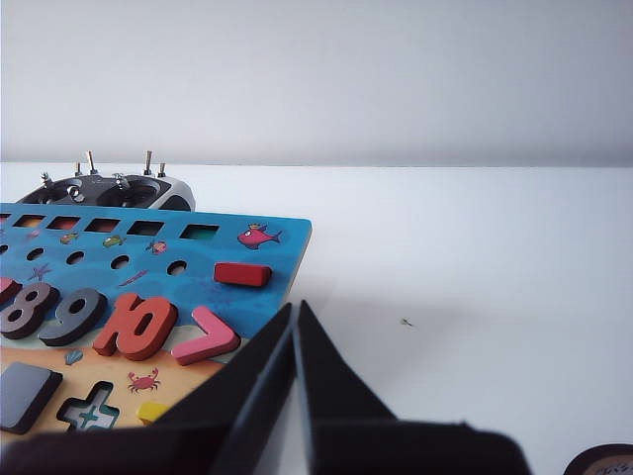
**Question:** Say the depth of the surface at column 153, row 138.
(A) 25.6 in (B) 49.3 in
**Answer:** A

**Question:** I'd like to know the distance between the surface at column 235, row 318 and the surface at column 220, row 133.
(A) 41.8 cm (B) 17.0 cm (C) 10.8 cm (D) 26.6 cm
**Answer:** A

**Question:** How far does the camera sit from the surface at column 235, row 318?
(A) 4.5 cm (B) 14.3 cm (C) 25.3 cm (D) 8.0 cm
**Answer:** C

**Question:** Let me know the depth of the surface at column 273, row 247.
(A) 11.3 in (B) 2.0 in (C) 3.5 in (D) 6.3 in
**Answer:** A

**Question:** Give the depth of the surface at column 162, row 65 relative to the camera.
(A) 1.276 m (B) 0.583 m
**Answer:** B

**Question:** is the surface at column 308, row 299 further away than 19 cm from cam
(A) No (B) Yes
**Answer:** B

